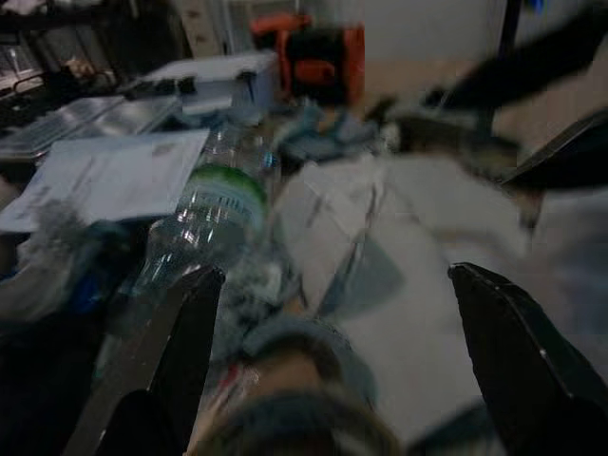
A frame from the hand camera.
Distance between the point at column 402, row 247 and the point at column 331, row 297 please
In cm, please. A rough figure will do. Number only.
5
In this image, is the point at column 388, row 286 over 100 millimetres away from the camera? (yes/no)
Yes.
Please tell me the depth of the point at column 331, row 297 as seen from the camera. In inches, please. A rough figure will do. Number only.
8
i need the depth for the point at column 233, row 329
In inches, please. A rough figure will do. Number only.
7
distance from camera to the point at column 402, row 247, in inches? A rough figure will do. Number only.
8
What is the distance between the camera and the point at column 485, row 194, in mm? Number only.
248
